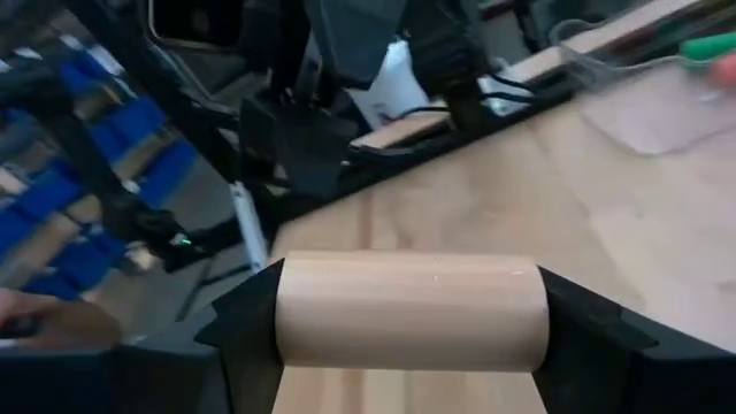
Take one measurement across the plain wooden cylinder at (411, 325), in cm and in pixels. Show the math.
Real size ≈ 2.8 cm
Endpoints: (411, 369), (413, 253)
Apparent size = sqrt((413 - 411)^2 + (369 - 253)^2) = 116 px
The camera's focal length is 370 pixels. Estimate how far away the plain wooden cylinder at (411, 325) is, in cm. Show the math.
Distance = focal length * real size / apparent size = 370 * 2.8 / 116 = 8.9 cm
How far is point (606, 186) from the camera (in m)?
0.366
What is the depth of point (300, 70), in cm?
18.3
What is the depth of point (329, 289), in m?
0.090
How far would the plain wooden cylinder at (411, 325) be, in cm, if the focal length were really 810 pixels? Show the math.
Distance = focal length * real size / apparent size = 810 * 2.8 / 116 = 19.6 cm
